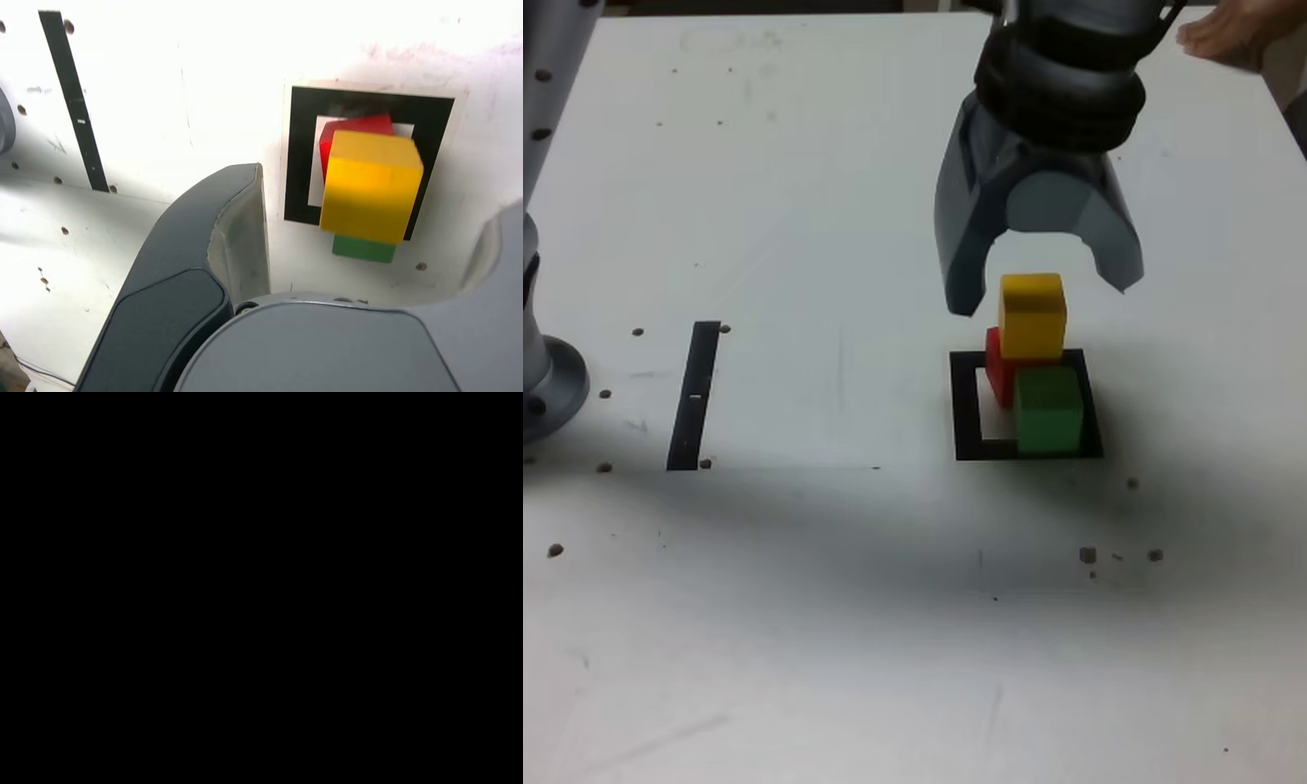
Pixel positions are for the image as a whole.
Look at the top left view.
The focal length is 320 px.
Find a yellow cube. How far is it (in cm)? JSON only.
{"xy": [369, 186], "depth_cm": 14.2}
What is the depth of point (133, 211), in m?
0.30
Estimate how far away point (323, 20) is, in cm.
18.5
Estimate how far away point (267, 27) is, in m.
0.20
